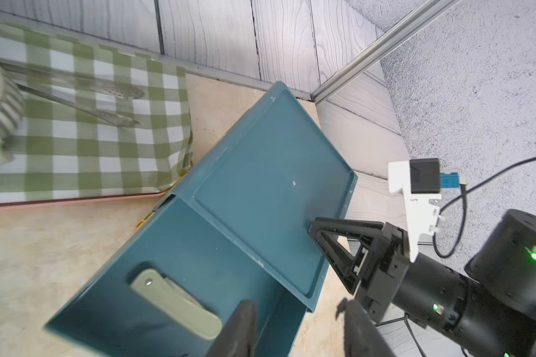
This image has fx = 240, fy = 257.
The pulled-out drawer at (121, 319): left or right of the hand?
Left
Would moving the gripper 100 millimetres in its pointing direction leave it still before the pulled-out drawer at (121, 319)? (yes/no)
No
Teleop check: in the wrist view, should I jog up or down to line up with the pulled-out drawer at (121, 319), and how far?
113 millimetres down
